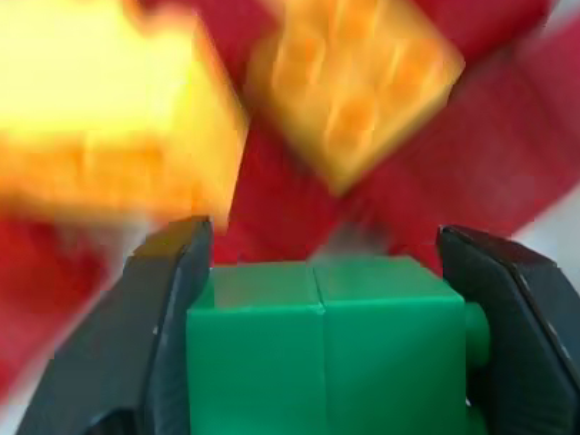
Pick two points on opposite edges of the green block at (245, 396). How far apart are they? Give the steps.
Actual span: about 1.9 cm
Edges: (190, 399), (325, 393)
Span in pixels = sqrt((325 - 190)^2 + (399 - 393)^2) = 135 px
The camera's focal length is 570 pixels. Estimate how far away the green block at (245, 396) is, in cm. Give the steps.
Depth = focal length * actual span / span in pixels = 570 * 1.9 / 135 = 8.0 cm
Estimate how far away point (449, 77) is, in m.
0.11
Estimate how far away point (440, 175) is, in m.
0.12
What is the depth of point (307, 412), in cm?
7.9
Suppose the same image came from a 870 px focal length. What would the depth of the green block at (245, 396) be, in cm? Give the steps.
Depth = focal length * actual span / span in pixels = 870 * 1.9 / 135 = 12.2 cm
